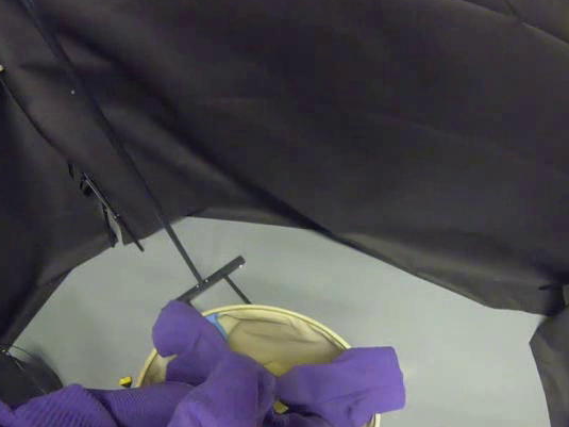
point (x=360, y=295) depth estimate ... 883 mm
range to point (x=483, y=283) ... 845 mm
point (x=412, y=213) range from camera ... 816 mm
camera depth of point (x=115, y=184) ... 1056 mm
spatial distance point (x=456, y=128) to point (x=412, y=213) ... 295 mm
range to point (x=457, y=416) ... 597 mm
